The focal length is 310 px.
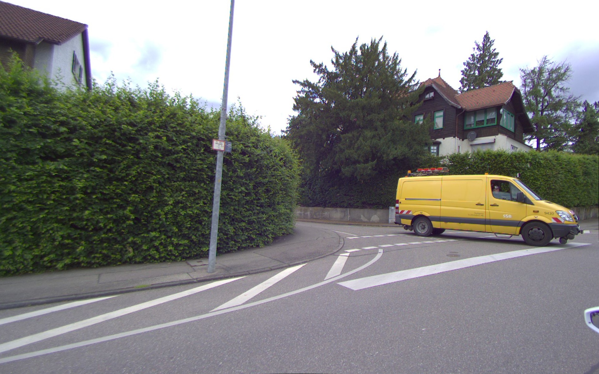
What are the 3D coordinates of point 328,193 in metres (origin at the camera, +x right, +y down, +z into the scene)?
(2.26, 0.35, 25.89)

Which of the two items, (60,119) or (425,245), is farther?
(425,245)

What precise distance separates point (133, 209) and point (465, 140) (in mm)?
30126

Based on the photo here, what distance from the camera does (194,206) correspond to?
295 inches

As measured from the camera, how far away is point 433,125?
3063 cm

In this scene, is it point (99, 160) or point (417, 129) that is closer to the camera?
point (99, 160)

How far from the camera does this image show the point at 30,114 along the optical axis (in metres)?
6.44

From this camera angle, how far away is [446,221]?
11605mm

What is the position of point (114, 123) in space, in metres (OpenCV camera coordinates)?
(-4.14, -1.40, 6.78)

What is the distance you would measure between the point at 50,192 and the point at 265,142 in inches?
215

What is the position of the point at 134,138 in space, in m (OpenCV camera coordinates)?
(-3.82, -1.13, 7.03)

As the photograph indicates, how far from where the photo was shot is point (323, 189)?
1038 inches

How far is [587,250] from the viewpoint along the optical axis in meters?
8.40

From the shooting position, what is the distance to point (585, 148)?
93.1 feet

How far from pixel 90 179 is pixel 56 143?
105 centimetres

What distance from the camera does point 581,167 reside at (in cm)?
2256

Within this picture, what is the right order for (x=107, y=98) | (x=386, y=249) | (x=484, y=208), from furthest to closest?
(x=484, y=208) > (x=386, y=249) > (x=107, y=98)

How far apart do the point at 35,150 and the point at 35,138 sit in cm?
23

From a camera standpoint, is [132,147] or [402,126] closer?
[132,147]

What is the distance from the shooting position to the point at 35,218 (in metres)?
5.92

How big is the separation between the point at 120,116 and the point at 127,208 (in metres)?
2.05

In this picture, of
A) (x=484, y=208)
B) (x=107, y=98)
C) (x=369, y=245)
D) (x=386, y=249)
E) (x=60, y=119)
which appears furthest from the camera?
(x=484, y=208)

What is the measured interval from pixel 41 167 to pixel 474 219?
12.5 metres
